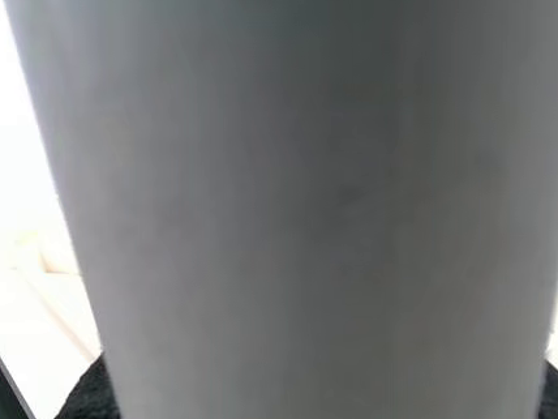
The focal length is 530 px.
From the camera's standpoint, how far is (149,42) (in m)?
0.044

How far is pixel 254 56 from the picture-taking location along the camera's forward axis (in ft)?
0.143

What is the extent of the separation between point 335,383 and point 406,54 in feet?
0.103

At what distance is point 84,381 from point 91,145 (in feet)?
0.123

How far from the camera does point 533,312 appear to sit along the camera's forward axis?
2.20 inches

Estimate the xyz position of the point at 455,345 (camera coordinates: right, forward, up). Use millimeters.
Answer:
(17, 52, -13)

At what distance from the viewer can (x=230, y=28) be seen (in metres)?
0.043

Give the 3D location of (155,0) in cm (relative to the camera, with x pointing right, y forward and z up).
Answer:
(-1.0, 4.3, 1.7)

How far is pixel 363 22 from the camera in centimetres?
4.3

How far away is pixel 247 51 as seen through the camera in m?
0.043

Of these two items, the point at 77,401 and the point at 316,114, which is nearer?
the point at 316,114

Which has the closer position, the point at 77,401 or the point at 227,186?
the point at 227,186

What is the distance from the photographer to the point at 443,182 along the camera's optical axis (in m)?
0.046

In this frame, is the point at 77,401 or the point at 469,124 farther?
the point at 77,401

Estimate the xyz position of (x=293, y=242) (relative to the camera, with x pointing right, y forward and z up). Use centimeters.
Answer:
(0.1, 4.8, -0.3)

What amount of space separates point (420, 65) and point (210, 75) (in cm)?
1.7

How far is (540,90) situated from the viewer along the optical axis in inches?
1.84

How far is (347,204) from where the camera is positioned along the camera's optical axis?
4.6cm

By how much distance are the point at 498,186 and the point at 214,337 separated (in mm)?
30

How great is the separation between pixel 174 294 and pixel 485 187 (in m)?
0.031

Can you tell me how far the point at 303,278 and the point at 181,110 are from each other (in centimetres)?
1.9
